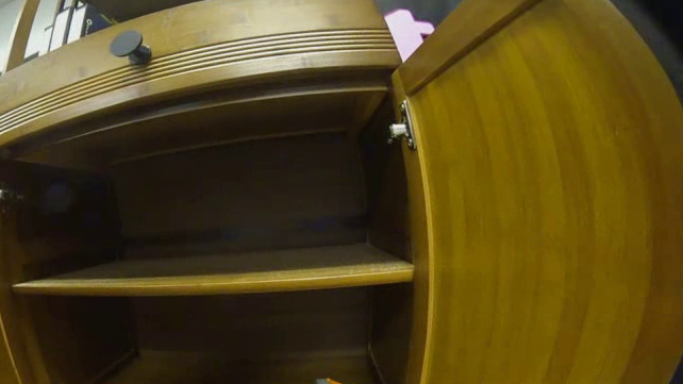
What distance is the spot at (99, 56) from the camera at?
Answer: 315 millimetres
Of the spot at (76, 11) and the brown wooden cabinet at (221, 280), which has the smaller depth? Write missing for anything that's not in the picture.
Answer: the brown wooden cabinet at (221, 280)
